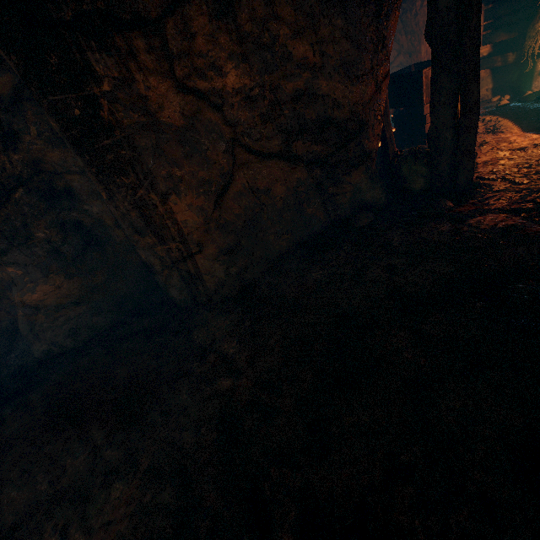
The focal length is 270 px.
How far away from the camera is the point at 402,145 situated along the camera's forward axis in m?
6.97

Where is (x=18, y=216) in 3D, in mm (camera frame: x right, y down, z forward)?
(-3932, -836, 4215)

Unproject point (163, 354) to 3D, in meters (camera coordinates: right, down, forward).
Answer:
(-1.37, 1.09, 3.46)

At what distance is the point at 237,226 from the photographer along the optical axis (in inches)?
151

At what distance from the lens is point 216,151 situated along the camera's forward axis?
350 cm

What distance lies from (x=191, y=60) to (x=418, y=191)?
3.90m

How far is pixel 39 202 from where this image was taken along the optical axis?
4289mm

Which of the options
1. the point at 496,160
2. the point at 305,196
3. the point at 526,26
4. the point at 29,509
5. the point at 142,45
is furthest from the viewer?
the point at 526,26

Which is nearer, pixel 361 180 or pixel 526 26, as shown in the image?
pixel 361 180

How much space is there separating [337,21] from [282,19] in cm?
67

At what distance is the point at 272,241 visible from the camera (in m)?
4.21

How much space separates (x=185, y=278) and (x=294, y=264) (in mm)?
1667

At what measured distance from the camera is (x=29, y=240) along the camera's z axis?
4.37 m

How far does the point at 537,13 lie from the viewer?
564cm

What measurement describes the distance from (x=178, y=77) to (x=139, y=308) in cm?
367

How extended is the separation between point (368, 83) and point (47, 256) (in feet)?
18.5

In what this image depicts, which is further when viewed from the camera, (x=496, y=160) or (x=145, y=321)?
(x=496, y=160)

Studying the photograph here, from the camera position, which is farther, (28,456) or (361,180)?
(361,180)

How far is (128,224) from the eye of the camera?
11.8ft

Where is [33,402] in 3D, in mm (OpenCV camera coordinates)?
(-3008, 1678, 3432)

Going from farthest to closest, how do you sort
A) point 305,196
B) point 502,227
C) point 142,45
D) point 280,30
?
point 305,196 → point 502,227 → point 280,30 → point 142,45

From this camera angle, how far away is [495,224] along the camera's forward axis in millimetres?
3379

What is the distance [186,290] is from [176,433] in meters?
2.17
